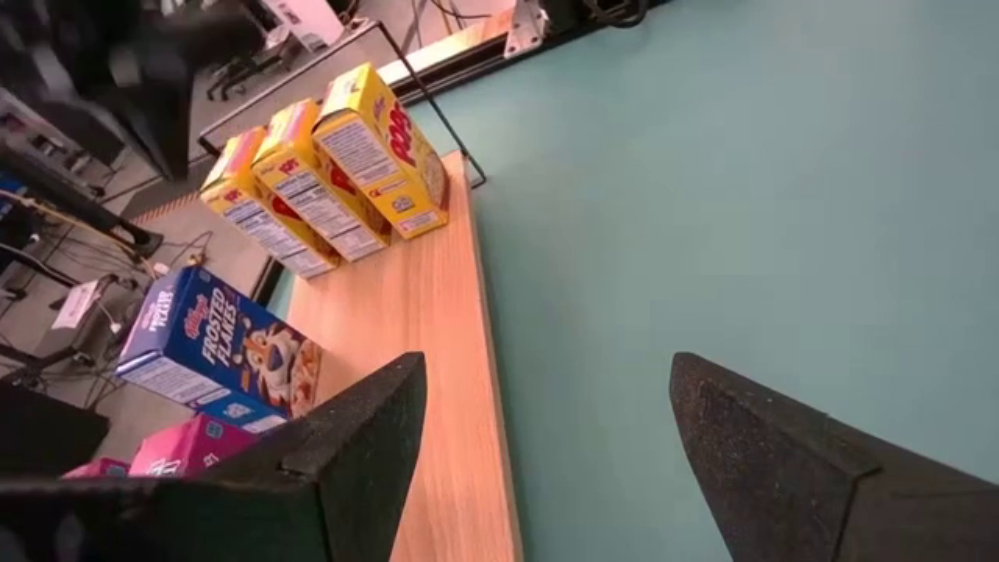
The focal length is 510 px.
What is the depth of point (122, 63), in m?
0.287
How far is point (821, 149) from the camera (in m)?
0.350
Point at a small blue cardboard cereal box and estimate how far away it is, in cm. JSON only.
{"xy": [213, 352], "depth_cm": 31.5}
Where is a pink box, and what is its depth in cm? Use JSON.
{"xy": [181, 450], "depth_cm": 22.1}
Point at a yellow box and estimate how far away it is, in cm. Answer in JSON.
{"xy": [366, 131], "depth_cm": 35.4}
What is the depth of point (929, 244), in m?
0.282
